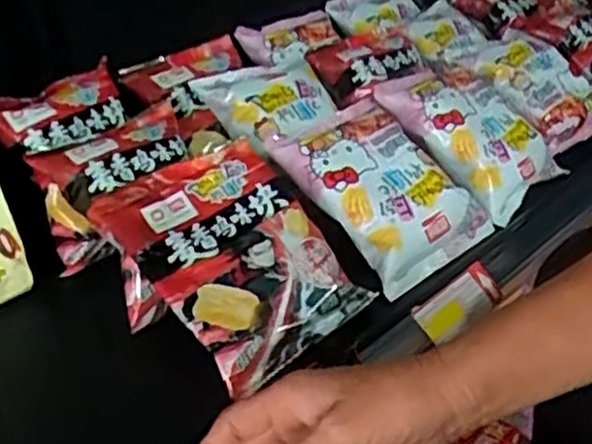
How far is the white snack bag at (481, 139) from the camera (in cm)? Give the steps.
Edges: (377, 84), (508, 222)
Actual size ≈ 18.6 cm
Size in pixels = √((508 - 377)² + (222 - 84)²) = 190 px
Focal length ≈ 750 px
Distance from the camera = focal length × actual size / size in pixels = 750 × 18.6 / 190 = 73.4 cm
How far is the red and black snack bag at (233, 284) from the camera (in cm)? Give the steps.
Edges: (151, 173), (297, 358)
Actual size ≈ 17.9 cm
Size in pixels = √((297 - 151)² + (358 - 173)²) = 236 px
Distance from the camera = focal length × actual size / size in pixels = 750 × 17.9 / 236 = 56.9 cm
